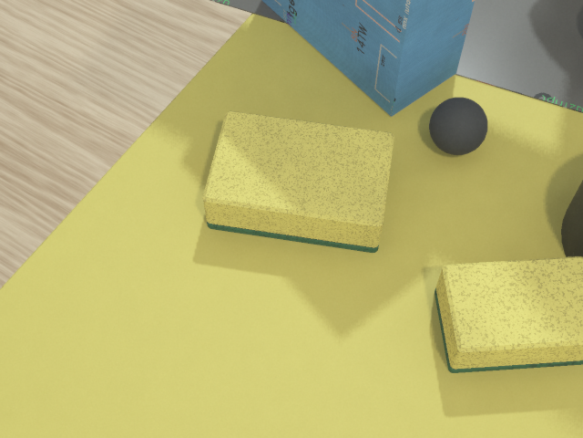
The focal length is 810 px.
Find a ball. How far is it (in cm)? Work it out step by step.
Location: (458, 126)
Opposite edges: (429, 125), (487, 125)
Size in the image = 487 - 429 = 58 px
Physical size ≈ 3.9 cm
Distance = focal length × physical size / size in the image = 810 × 3.9 / 58 = 54.5 cm
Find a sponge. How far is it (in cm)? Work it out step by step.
Location: (299, 181)
Opposite edges: (210, 168), (386, 193)
Size in the image = √((386 - 210)² + (193 - 168)²) = 178 px
Physical size ≈ 11.3 cm
Distance = focal length × physical size / size in the image = 810 × 11.3 / 178 = 51.4 cm
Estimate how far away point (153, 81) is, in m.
1.488
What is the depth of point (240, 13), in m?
1.580
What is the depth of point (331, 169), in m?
0.522
